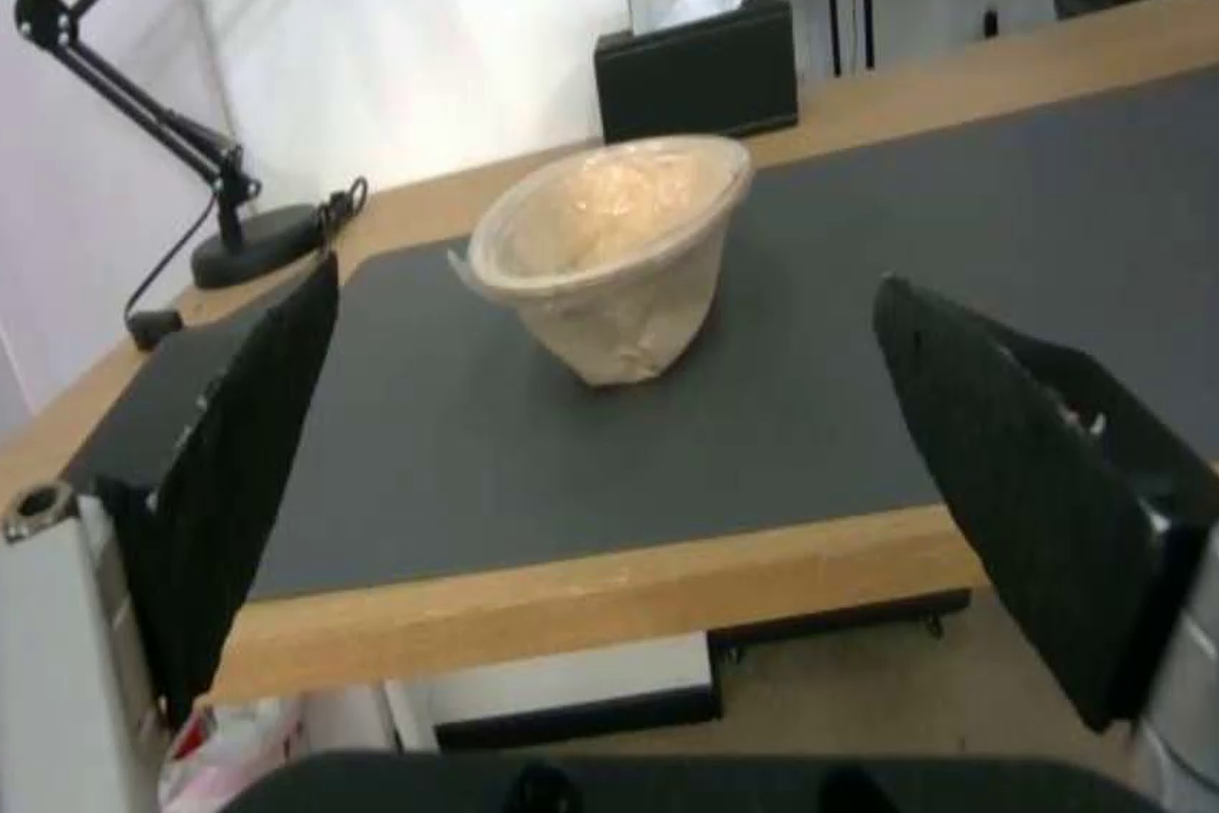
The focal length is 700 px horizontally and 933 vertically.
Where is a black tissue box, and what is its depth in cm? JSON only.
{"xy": [721, 72], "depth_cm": 68.8}
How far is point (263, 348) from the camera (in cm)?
9.9
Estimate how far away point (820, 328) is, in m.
0.38
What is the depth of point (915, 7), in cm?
264.0
